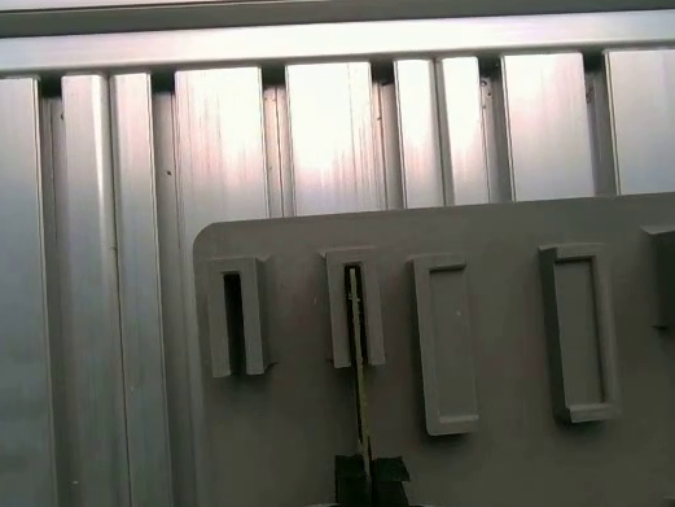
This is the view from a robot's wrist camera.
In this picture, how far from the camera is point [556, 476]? It's 0.172 metres away.
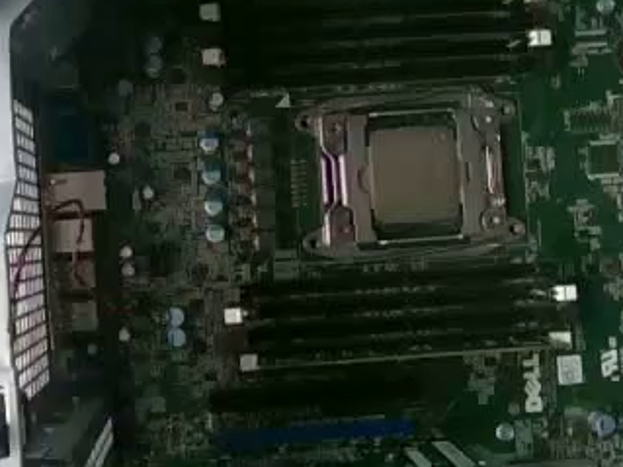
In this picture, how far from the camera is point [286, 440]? It's 0.353 metres away.
